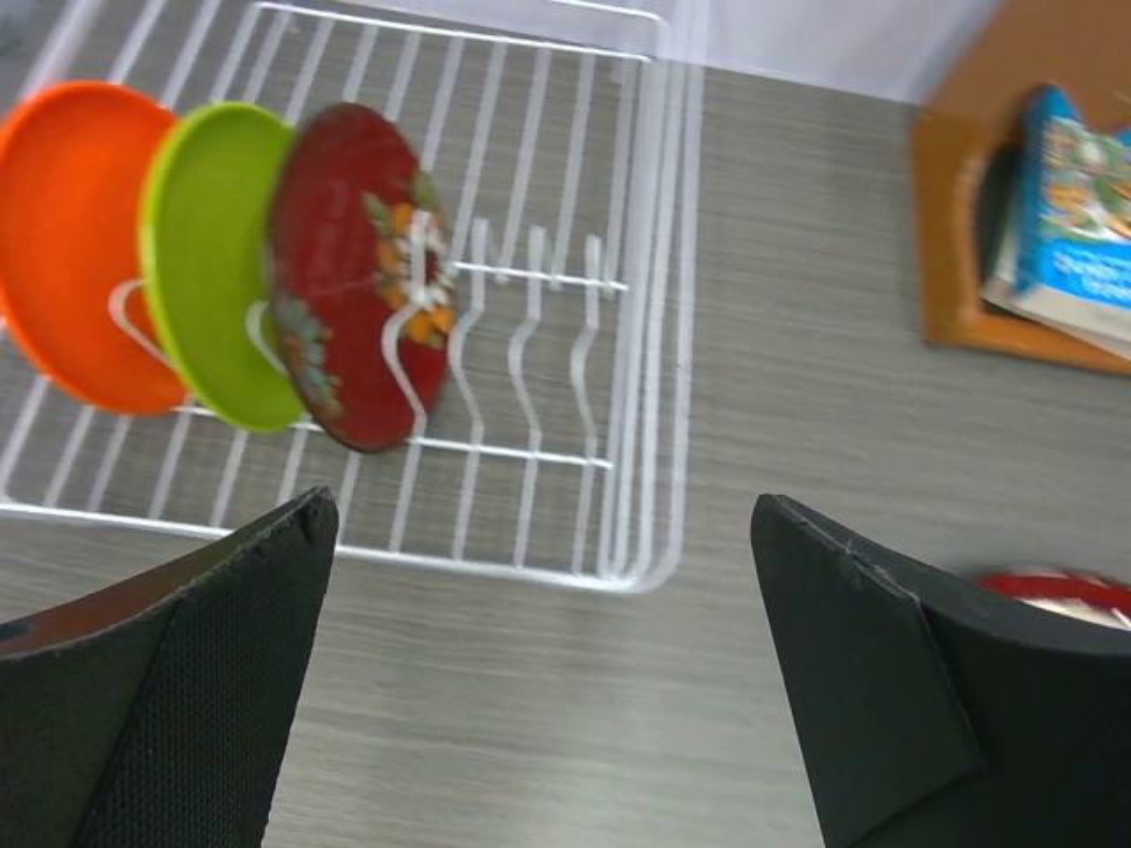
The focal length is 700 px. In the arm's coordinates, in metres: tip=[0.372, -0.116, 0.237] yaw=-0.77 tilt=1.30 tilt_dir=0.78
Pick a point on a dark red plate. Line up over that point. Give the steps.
Dark red plate: at (350, 193)
Spot straight below the gripper: (518, 643)
Error right in the picture: about -0.082 m
Error up in the picture: about 0.178 m
Picture right, in the arm's axes = (cos(yaw), sin(yaw)) = (cos(-0.77), sin(-0.77)) = (0.718, -0.696)
Picture up, in the arm's axes = (-sin(yaw), cos(yaw)) = (0.696, 0.718)
Move = error right * picture right + error up * picture up = -0.082 * (0.718, -0.696) + 0.178 * (0.696, 0.718) = (0.065, 0.185) m
New position = tip + move = (0.372, -0.116) + (0.065, 0.185) = (0.437, 0.069) m
Distance to move = sqrt(0.065^2 + 0.185^2) = 0.196 m
Already lined up (within 0.02 m)? 0.196 >= 0.02, so no
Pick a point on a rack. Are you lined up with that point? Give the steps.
Rack: at (543, 472)
Spot straight below the gripper: (518, 643)
Error right in the picture: about 0.012 m
Error up in the picture: about 0.091 m
Picture right, in the arm's axes = (cos(yaw), sin(yaw)) = (cos(-0.77), sin(-0.77)) = (0.718, -0.696)
Picture up, in the arm's axes = (-sin(yaw), cos(yaw)) = (0.696, 0.718)
Move = error right * picture right + error up * picture up = 0.012 * (0.718, -0.696) + 0.091 * (0.696, 0.718) = (0.072, 0.057) m
New position = tip + move = (0.372, -0.116) + (0.072, 0.057) = (0.444, -0.059) m
Distance to move = sqrt(0.072^2 + 0.057^2) = 0.092 m
Lined up (within 0.02 m)? 0.092 >= 0.02, so no
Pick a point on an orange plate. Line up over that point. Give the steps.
Orange plate: at (80, 142)
Spot straight below the gripper: (518, 643)
Error right in the picture: about -0.192 m
Error up in the picture: about 0.185 m
Picture right, in the arm's axes = (cos(yaw), sin(yaw)) = (cos(-0.77), sin(-0.77)) = (0.718, -0.696)
Picture up, in the arm's axes = (-sin(yaw), cos(yaw)) = (0.696, 0.718)
Move = error right * picture right + error up * picture up = -0.192 * (0.718, -0.696) + 0.185 * (0.696, 0.718) = (-0.009, 0.266) m
New position = tip + move = (0.372, -0.116) + (-0.009, 0.266) = (0.363, 0.150) m
Distance to move = sqrt((-0.009)^2 + 0.266^2) = 0.266 m
Already lined up (within 0.02 m)? 0.266 >= 0.02, so no
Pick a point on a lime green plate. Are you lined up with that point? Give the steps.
Lime green plate: at (214, 172)
Spot straight below the gripper: (518, 643)
Error right in the picture: about -0.135 m
Error up in the picture: about 0.173 m
Picture right, in the arm's axes = (cos(yaw), sin(yaw)) = (cos(-0.77), sin(-0.77)) = (0.718, -0.696)
Picture up, in the arm's axes = (-sin(yaw), cos(yaw)) = (0.696, 0.718)
Move = error right * picture right + error up * picture up = -0.135 * (0.718, -0.696) + 0.173 * (0.696, 0.718) = (0.023, 0.218) m
New position = tip + move = (0.372, -0.116) + (0.023, 0.218) = (0.395, 0.102) m
Distance to move = sqrt(0.023^2 + 0.218^2) = 0.219 m
Lined up (within 0.02 m)? 0.219 >= 0.02, so no
